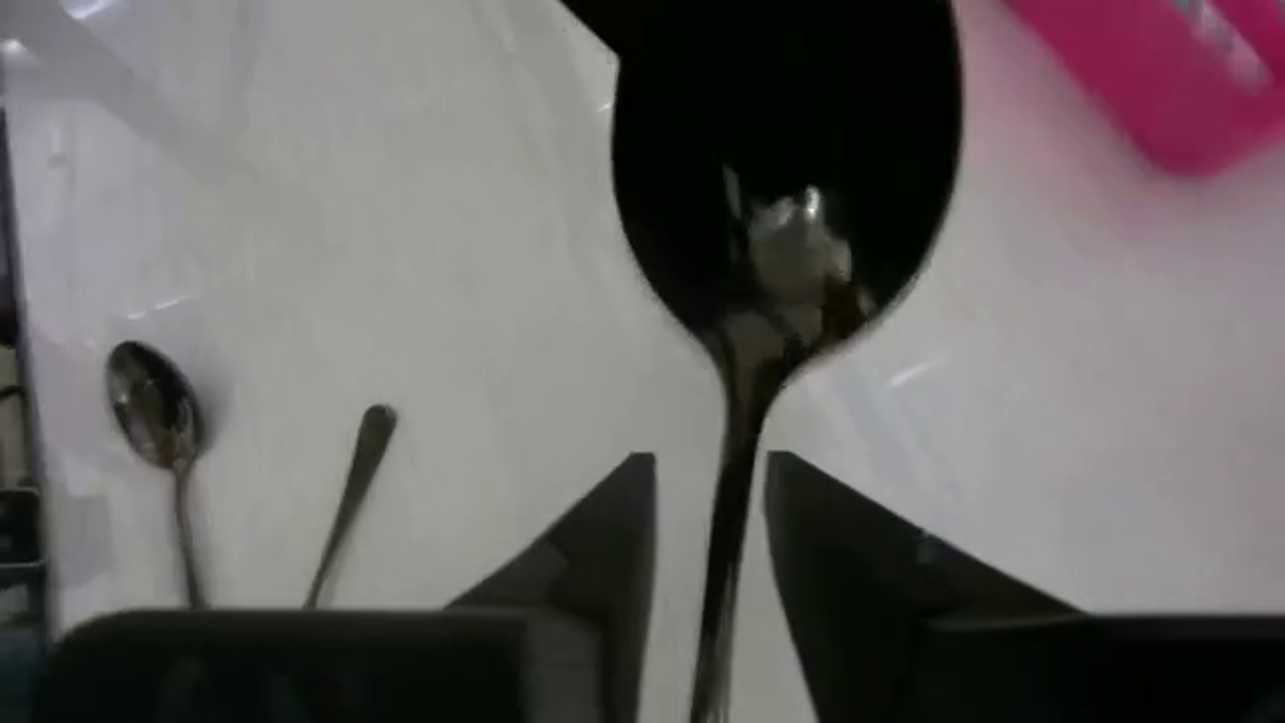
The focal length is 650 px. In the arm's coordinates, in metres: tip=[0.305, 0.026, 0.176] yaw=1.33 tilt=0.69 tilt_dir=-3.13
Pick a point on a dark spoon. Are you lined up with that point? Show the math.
Dark spoon: at (149, 390)
Going straight down, the gripper lands at: (755, 531)
Offset right in the image ≈ -0.296 m
Offset up in the image ≈ 0.069 m
Image right, in the arm's axes = (cos(yaw), sin(yaw)) = (cos(1.33), sin(1.33)) = (0.238, 0.971)
Image up, in the arm's axes = (-sin(yaw), cos(yaw)) = (-0.971, 0.238)
Move = offset right * image right + offset up * image up = -0.296 * (0.238, 0.971) + 0.069 * (-0.971, 0.238) = (-0.137, -0.271) m
Target = tip + move = (0.305, 0.026) + (-0.137, -0.271) = (0.168, -0.245) m
Distance to move = sqrt((-0.137)^2 + (-0.271)^2) = 0.304 m
Lined up (within 0.02 m)? 0.304 >= 0.02, so no
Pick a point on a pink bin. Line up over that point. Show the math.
Pink bin: at (1179, 59)
Going straight down, the gripper lands at: (755, 531)
Offset right in the image ≈ 0.178 m
Offset up in the image ≈ 0.178 m
Image right, in the arm's axes = (cos(yaw), sin(yaw)) = (cos(1.33), sin(1.33)) = (0.238, 0.971)
Image up, in the arm's axes = (-sin(yaw), cos(yaw)) = (-0.971, 0.238)
Move = offset right * image right + offset up * image up = 0.178 * (0.238, 0.971) + 0.178 * (-0.971, 0.238) = (-0.130, 0.215) m
Target = tip + move = (0.305, 0.026) + (-0.130, 0.215) = (0.175, 0.241) m
Distance to move = sqrt((-0.130)^2 + 0.215^2) = 0.251 m
Lined up before the move (within 0.02 m)? 0.251 >= 0.02, so no
